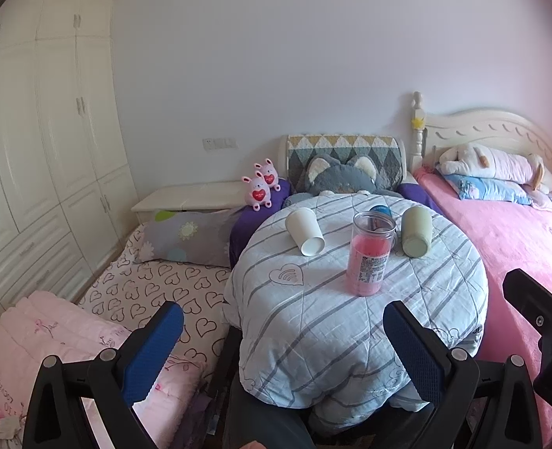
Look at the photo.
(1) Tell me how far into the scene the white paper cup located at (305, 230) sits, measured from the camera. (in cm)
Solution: Approx. 49.1 centimeters
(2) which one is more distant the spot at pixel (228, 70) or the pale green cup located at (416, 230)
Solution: The spot at pixel (228, 70)
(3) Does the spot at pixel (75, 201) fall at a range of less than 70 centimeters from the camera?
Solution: No
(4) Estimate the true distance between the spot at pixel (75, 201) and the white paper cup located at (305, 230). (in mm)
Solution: Approx. 1729 millimeters
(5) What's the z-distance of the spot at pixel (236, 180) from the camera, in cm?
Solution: Approx. 172.6 centimeters
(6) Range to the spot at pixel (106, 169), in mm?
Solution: Approx. 1595 millimeters
